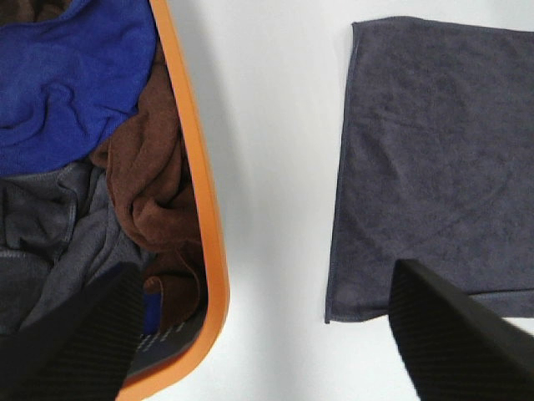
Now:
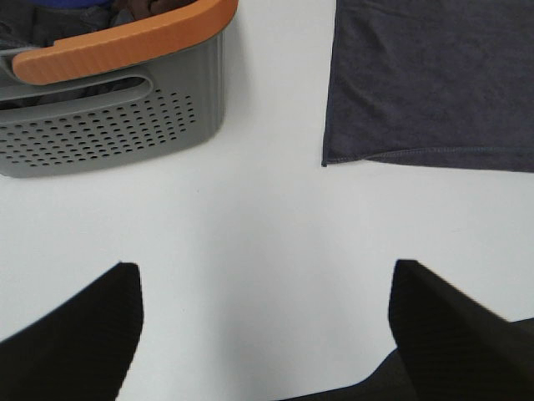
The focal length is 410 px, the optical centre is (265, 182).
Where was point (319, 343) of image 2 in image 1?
out of view
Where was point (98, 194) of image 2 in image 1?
hidden
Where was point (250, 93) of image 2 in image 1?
[250, 236]
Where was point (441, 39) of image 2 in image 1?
[461, 156]
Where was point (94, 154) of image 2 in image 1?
hidden
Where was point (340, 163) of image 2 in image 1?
[344, 320]
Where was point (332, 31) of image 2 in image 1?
[338, 151]
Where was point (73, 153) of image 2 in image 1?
hidden
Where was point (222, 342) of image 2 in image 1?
out of view
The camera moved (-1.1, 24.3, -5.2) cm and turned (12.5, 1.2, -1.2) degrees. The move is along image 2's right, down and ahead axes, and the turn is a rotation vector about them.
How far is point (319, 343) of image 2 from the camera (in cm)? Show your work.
Match in image 1: out of view, so can't triangulate
Depth by eye: about 36.5 cm
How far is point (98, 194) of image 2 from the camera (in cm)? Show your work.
Match in image 1: hidden, so can't triangulate
Depth by eye: about 40.1 cm
